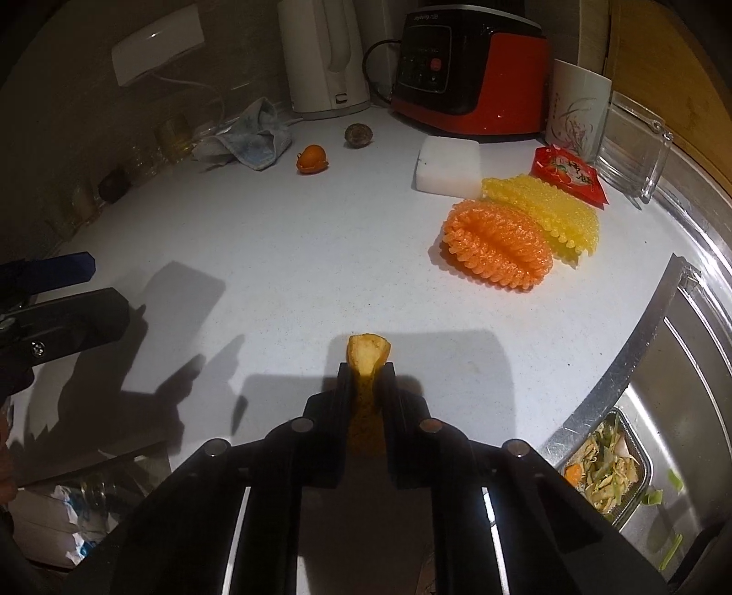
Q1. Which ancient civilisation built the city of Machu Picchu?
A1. Machu Picchu was built by the Inca civilisation.

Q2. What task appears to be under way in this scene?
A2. Clearing scraps from a kitchen counter

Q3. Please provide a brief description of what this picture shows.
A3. A dark gripper holds a yellowish-orange piece over a white kitchen counter that has sponges, a cloth and appliances on it, beside a metal sink.

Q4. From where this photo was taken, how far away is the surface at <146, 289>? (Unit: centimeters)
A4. approximately 20.3 centimeters

